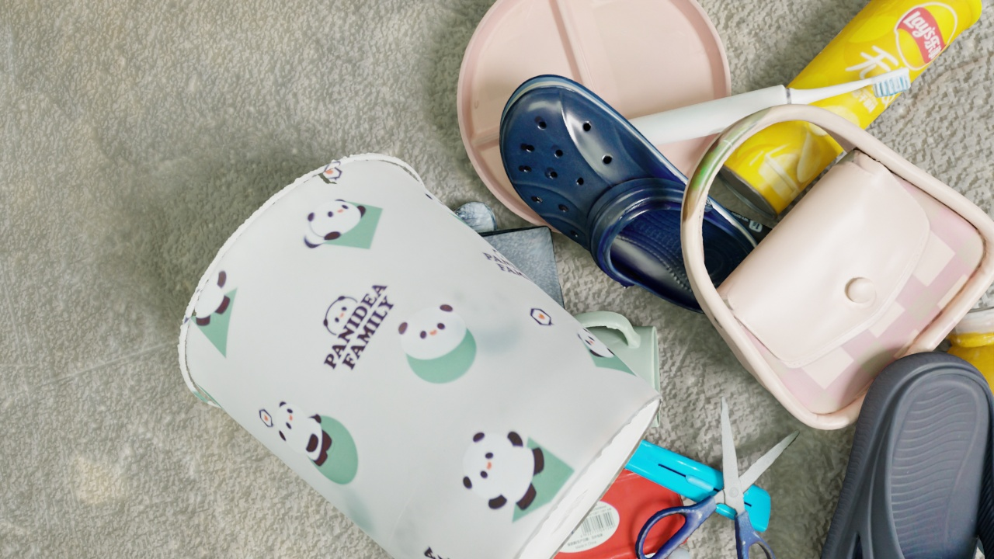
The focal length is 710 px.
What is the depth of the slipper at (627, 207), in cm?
55.2
